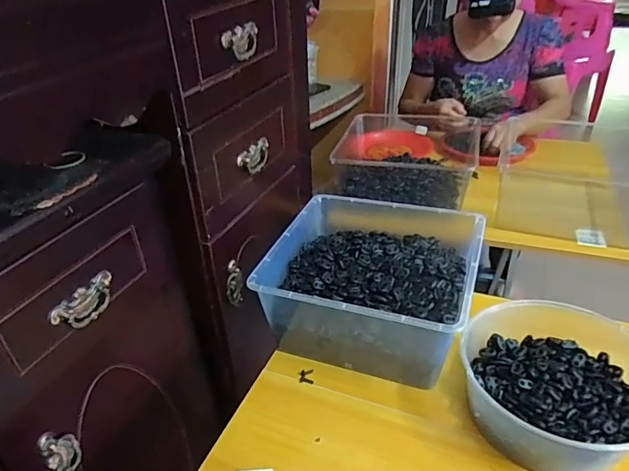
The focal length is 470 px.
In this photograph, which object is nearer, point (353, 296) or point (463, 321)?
point (463, 321)

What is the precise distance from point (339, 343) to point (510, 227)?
55.8 centimetres

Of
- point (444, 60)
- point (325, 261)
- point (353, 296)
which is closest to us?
point (353, 296)

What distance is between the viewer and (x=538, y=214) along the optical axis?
1.087 m

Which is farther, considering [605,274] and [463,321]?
[605,274]

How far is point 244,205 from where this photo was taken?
30.67 inches

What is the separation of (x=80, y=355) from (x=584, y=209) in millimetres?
1055

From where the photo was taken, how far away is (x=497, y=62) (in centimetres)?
148.8

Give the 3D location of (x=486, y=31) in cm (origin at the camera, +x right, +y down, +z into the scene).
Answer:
(49.9, -59.4, 145.5)

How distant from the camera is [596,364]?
0.645 m

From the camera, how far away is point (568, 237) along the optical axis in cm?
100.8

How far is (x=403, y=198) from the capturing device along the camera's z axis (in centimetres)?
112.1

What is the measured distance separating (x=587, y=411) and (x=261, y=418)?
0.404 m

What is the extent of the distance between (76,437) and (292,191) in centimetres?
58.0

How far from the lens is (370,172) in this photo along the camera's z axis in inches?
45.65

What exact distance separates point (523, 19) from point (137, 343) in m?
1.455

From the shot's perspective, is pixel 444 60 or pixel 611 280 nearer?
pixel 444 60

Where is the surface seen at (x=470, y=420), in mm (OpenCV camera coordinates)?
(205, 247, 627)

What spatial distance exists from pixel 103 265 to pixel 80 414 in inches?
8.06

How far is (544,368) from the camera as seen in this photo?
637 millimetres

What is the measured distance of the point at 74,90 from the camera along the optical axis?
1.522 feet

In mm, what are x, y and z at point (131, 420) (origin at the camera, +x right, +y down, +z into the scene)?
(-288, 291, 704)

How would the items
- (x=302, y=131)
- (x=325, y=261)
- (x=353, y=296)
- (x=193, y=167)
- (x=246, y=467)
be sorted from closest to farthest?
(x=246, y=467), (x=193, y=167), (x=353, y=296), (x=325, y=261), (x=302, y=131)
